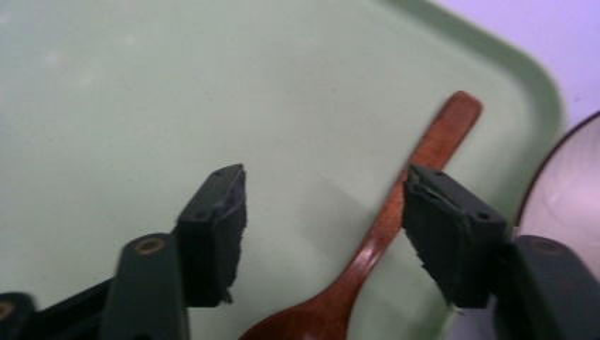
Operator: From where the camera stands, is the green tray at (142, 92) or the surface at (453, 255) closer?
Robot: The surface at (453, 255)
Operator: Would you say the surface at (37, 241) lies more than 0.09m from where the camera is? Yes or no?
Robot: Yes
Operator: does the surface at (88, 71) sit closer to the lens than the surface at (238, 275) does
Yes or no?
Robot: No
Operator: Between the green tray at (142, 92) and the surface at (555, 108), what's the distance (m)?
Robot: 0.199m
Operator: Depth of the surface at (555, 108) from the viewer (m)?
Robot: 0.140m
Operator: Estimate the camera's range to the surface at (379, 176). (Unit: m)
Robot: 0.140m
Operator: What distance separates the surface at (515, 148) from the camera (m)?
Robot: 0.141m
